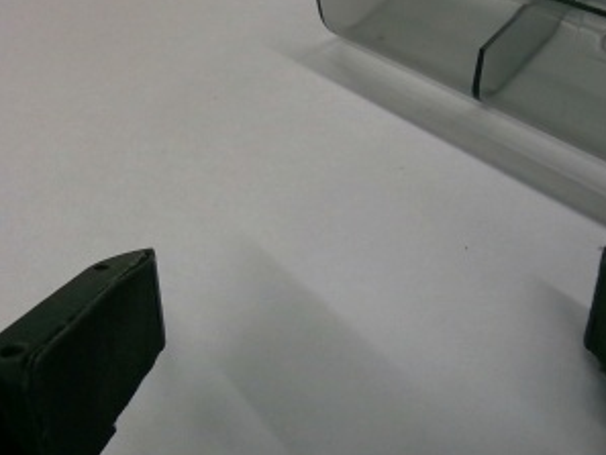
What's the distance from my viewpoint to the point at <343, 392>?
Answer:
10 cm
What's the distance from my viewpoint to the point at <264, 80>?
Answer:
16 cm
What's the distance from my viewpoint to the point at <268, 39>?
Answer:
17 cm
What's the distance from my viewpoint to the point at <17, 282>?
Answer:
13 cm
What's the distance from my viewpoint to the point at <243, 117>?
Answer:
15 cm
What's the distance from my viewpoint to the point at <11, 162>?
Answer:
16 cm
